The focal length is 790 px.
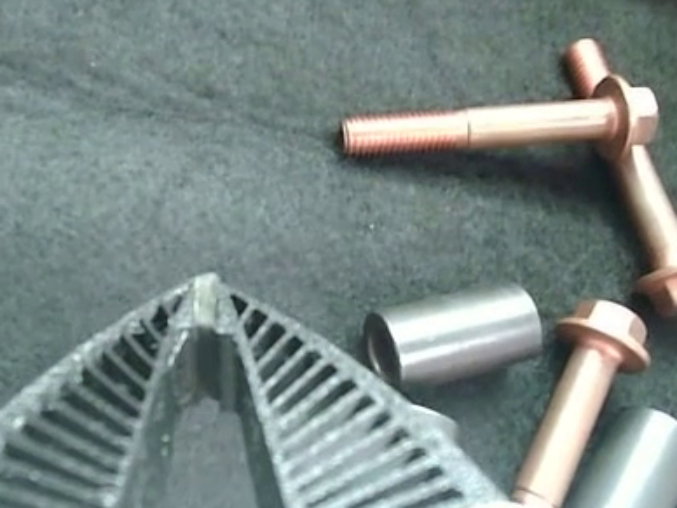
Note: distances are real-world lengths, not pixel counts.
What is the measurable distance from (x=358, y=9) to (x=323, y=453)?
13.4 centimetres

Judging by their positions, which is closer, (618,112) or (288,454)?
(288,454)

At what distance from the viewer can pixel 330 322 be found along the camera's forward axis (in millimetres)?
172

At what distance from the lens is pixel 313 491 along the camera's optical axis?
8.9 centimetres

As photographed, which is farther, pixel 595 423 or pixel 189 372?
pixel 595 423

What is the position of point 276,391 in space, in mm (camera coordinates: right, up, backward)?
(-8, -18, -105)

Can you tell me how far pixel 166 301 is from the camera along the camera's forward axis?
0.121 metres

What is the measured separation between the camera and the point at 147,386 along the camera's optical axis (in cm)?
10.3

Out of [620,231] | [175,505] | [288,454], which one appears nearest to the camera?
[288,454]

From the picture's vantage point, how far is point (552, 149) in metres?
0.203

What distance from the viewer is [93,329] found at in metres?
0.156

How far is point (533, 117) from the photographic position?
0.187 meters

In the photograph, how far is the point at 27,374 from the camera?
0.150 metres

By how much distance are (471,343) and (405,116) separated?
0.178 feet

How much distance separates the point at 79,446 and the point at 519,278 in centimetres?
12.3

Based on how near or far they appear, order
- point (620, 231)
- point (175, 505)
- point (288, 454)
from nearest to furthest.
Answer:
point (288, 454) → point (175, 505) → point (620, 231)

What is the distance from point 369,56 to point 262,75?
0.028 metres

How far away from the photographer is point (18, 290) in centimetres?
15.3

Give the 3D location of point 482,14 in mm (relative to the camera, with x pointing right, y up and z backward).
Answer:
(38, 63, -208)

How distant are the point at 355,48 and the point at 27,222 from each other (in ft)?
0.290

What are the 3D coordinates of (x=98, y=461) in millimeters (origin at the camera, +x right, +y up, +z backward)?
(-27, -23, -89)
